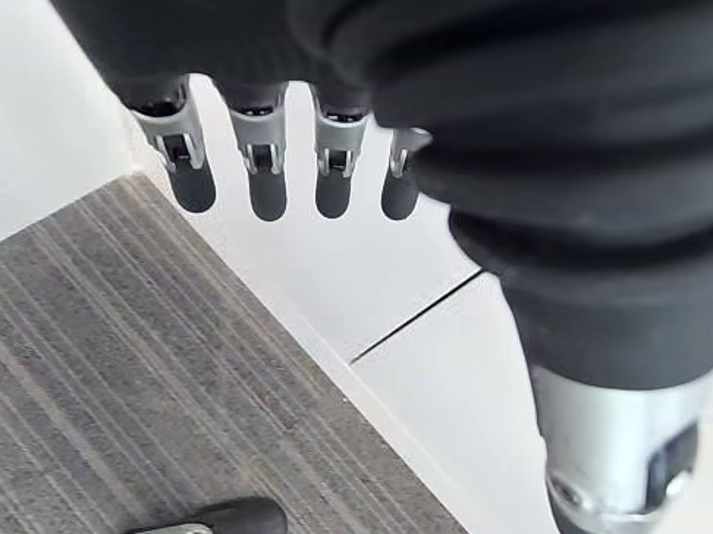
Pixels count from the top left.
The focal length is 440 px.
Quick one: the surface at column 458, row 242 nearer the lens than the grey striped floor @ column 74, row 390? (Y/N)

Y

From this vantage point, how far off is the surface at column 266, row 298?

642 mm

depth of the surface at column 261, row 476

591 mm

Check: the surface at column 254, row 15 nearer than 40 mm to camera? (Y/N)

N

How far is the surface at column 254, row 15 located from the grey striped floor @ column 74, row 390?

640 mm

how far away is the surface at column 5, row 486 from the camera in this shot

532 mm

